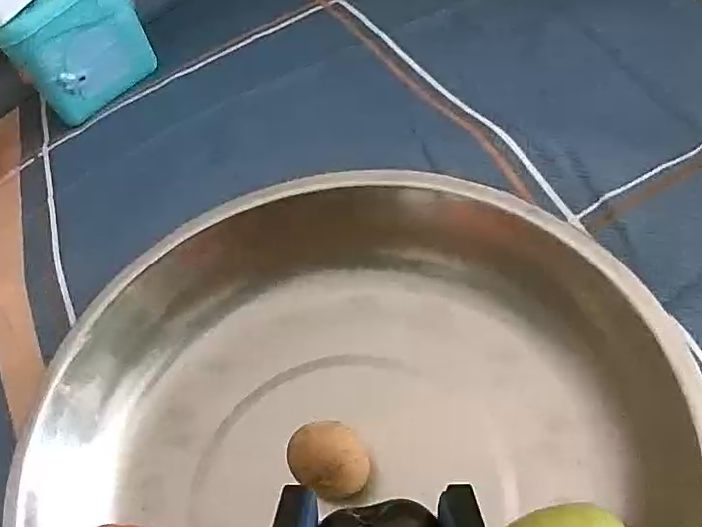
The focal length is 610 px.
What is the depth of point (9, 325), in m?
0.27
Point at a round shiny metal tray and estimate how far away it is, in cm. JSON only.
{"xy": [475, 333], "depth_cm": 22.5}
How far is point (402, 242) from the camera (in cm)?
23.5
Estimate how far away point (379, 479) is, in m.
0.21
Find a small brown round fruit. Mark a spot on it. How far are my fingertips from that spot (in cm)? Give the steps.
Where the fingertips would meet: at (376, 515), depth: about 12.9 cm
Small brown round fruit: at (325, 455), depth: about 19.6 cm
Forward = object depth - fingertip depth = 19.6 - 12.9 = 6.7 cm
Right of the fingertips: about -1.6 cm
Down from the fingertips: about -0.1 cm
Total distance = sqrt(forward^2 + right^2 + down^2) = sqrt(6.7^2 + (-1.6)^2 + (-0.1)^2) = 6.9 cm
